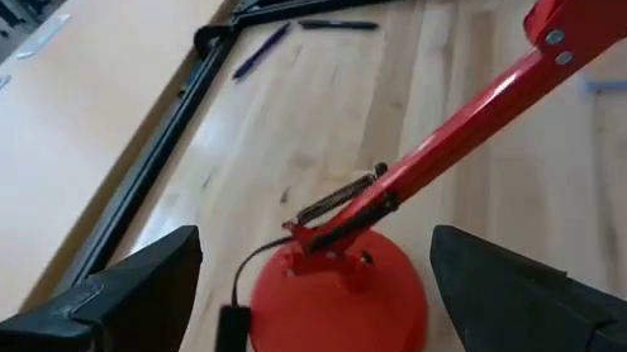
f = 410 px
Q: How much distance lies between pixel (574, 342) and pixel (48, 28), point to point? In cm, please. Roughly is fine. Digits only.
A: 141
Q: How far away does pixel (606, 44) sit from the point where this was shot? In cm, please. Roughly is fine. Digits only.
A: 16
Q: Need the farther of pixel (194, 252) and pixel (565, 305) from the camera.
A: pixel (194, 252)
